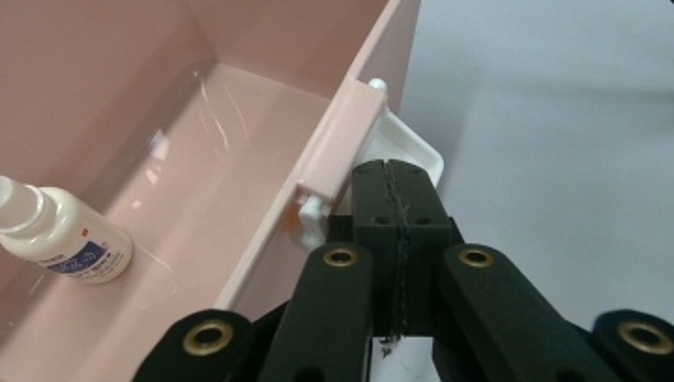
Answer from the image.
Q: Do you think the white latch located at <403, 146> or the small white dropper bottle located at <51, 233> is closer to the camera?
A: white latch
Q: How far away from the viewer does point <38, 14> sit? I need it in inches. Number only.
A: 7.4
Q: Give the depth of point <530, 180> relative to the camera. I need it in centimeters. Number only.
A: 23.3
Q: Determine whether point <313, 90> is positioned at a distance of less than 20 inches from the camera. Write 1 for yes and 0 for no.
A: 1
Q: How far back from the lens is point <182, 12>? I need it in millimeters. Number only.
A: 247
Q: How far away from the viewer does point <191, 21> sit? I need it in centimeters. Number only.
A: 25.3
